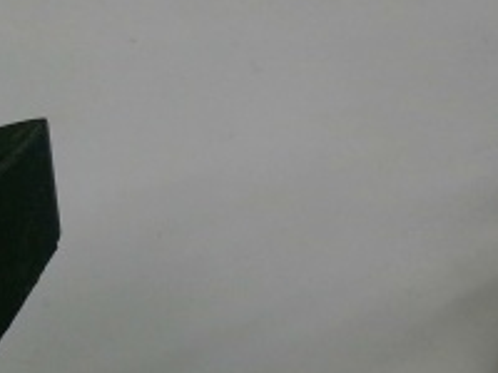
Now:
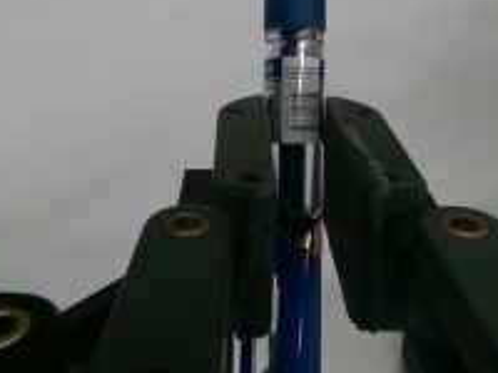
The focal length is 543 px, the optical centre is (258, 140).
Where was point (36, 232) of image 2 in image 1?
[133, 262]
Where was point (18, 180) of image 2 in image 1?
[117, 213]
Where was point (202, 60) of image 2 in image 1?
[281, 110]
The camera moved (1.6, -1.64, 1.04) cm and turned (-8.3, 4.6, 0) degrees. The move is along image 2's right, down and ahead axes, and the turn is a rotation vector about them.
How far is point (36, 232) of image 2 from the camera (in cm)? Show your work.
Same point in image 1: (133, 262)
Lens distortion: small
Corrected for the turn = (133, 262) rotated by (8.3, -4.6, 0) degrees = (89, 183)
Shift in x = 89 - 36 = 53 px
Pixels from centre = 89 - 258 = -169 px
Depth = (focal length * move right - pixels from centre * move ahead) / shift = (543 * 1.6 - (-169) * 1.04) / 53 = (868.8 - (-175.76)) / 53 = 1044.56 / 53 = 19.7 cm
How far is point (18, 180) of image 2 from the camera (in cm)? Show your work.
Same point in image 1: (117, 213)
Lens distortion: small
Corrected for the turn = (117, 213) rotated by (8.3, -4.6, 0) degrees = (71, 135)
Shift in x = 71 - 18 = 53 px
Pixels from centre = 71 - 258 = -187 px
Depth = (focal length * move right - pixels from centre * move ahead) / shift = (543 * 1.6 - (-187) * 1.04) / 53 = (868.8 - (-194.48)) / 53 = 1063.28 / 53 = 20.1 cm
